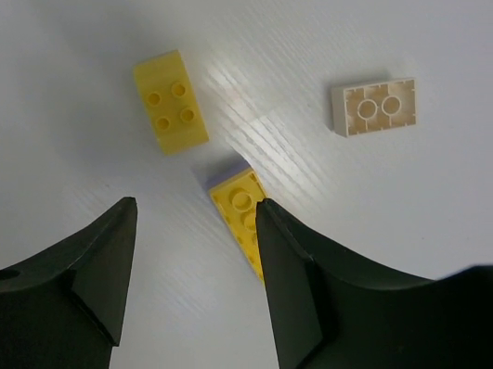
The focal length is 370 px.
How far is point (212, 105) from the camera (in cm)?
24.4
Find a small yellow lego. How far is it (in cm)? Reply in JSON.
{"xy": [162, 79], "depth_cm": 22.4}
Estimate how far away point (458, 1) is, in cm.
24.0
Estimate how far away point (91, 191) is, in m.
0.25
